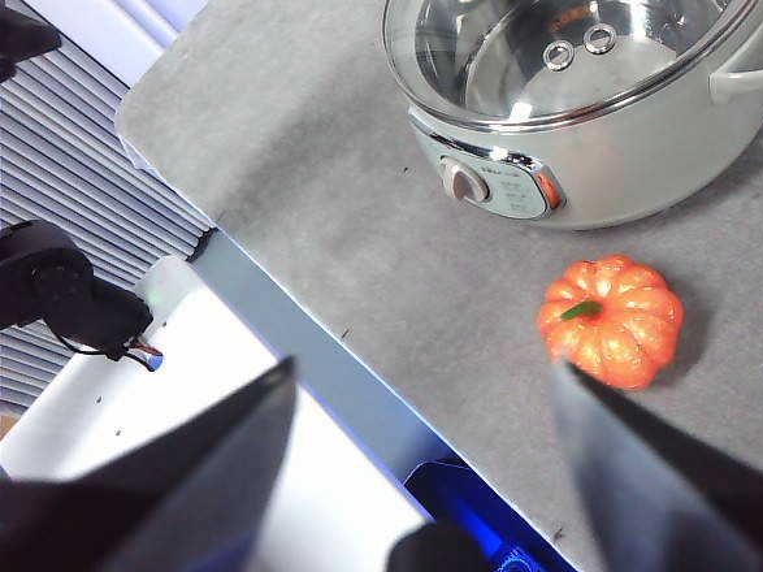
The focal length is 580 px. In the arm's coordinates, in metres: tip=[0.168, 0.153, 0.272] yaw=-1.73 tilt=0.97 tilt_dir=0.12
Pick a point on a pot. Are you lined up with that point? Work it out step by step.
Pot: at (611, 143)
Where the gripper would land, going straight down: (588, 522)
Gap right in the image ≈ 0.051 m
Gap up in the image ≈ 0.171 m
Image right, in the arm's axes = (cos(yaw), sin(yaw)) = (cos(-1.73), sin(-1.73)) = (-0.159, -0.987)
Image up, in the arm's axes = (-sin(yaw), cos(yaw)) = (0.987, -0.159)
Move = gap right × image right + gap up × image up = 0.051 × (-0.159, -0.987) + 0.171 × (0.987, -0.159) = (0.161, -0.078) m
Goal = tip + move = (0.168, 0.153) + (0.161, -0.078) = (0.329, 0.075) m
Distance to move = √(0.161² + (-0.078)²) = 0.179 m
Lined up (within 0.02 m)? 0.179 ≥ 0.02, so no
